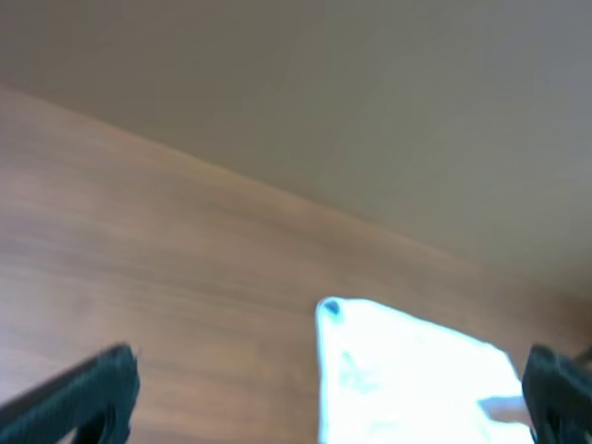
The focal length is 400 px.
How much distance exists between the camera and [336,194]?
2.070 ft

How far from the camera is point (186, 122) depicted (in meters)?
0.573

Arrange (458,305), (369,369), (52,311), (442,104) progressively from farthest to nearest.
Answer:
(458,305) → (442,104) → (369,369) → (52,311)

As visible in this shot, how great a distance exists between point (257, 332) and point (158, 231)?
16.8 centimetres

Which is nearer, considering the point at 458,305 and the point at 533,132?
the point at 533,132

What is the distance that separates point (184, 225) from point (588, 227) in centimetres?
65.3

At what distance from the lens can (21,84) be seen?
555mm

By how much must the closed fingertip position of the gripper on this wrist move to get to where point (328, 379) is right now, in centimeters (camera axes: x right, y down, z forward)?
(2.7, 13.2, 32.4)

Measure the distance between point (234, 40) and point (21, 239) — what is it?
318 millimetres

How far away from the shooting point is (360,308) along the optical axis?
51.9cm

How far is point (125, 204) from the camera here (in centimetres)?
49.4

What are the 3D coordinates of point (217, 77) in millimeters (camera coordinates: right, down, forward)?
(-100, -187, 528)

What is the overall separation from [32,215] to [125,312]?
0.149 meters

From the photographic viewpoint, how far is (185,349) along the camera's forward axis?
386 millimetres

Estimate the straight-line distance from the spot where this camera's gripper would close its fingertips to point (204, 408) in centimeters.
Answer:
29.9

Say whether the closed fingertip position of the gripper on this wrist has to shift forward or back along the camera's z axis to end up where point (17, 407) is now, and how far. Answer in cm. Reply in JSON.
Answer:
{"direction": "back", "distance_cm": 2.6}

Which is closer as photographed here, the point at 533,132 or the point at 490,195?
the point at 533,132

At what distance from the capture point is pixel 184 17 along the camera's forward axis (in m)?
0.487

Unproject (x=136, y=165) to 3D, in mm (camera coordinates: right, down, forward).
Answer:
(-211, -75, 555)

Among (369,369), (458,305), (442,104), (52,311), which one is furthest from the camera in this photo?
(458,305)

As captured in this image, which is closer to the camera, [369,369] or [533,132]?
[369,369]

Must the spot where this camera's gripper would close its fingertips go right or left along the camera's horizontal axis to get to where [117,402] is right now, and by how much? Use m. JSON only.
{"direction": "left", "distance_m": 0.047}

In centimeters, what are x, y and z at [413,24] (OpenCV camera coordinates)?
(14.1, -23.7, 46.5)

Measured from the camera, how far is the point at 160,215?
1.653 ft

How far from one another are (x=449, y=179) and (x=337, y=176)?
0.569ft

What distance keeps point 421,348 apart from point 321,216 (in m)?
0.249

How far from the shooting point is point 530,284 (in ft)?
2.414
